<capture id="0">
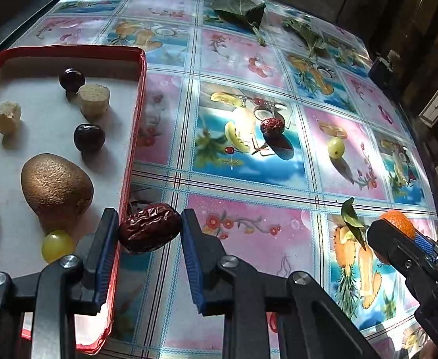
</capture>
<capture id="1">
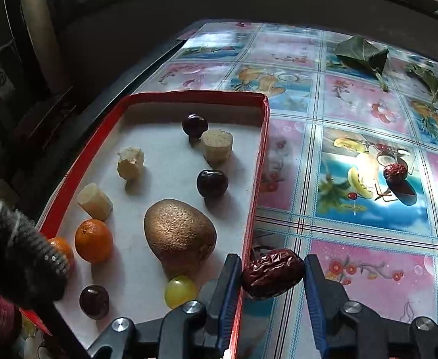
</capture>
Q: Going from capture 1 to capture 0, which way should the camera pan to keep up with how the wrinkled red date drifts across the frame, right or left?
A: Left.
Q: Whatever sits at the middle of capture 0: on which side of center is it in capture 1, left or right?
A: Right.
